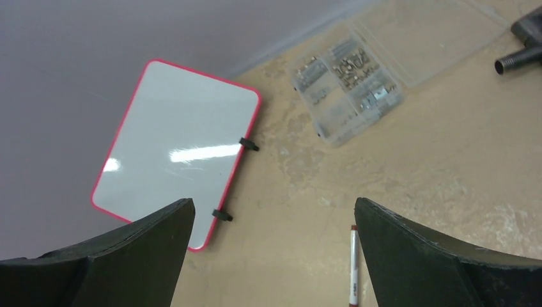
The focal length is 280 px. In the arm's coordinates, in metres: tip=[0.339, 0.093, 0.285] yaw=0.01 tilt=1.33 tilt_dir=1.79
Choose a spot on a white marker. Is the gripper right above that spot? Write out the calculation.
White marker: pixel (355, 286)
Going straight down, the gripper lands at: (415, 252)
Offset right in the picture ≈ -0.082 m
Offset up in the picture ≈ -0.037 m
Picture right, in the arm's axes = (cos(yaw), sin(yaw)) = (cos(0.01), sin(0.01)) = (1.000, 0.010)
Picture up, in the arm's axes = (-sin(yaw), cos(yaw)) = (-0.010, 1.000)
Move = offset right × picture right + offset up × picture up = -0.082 × (1.000, 0.010) + (-0.037) × (-0.010, 1.000) = (-0.082, -0.038) m
Target = tip + move = (0.339, 0.093) + (-0.082, -0.038) = (0.257, 0.055) m
Length of the move = √((-0.082)² + (-0.038)²) = 0.090 m
Lined up (within 0.02 m)? 0.090 ≥ 0.02, so no
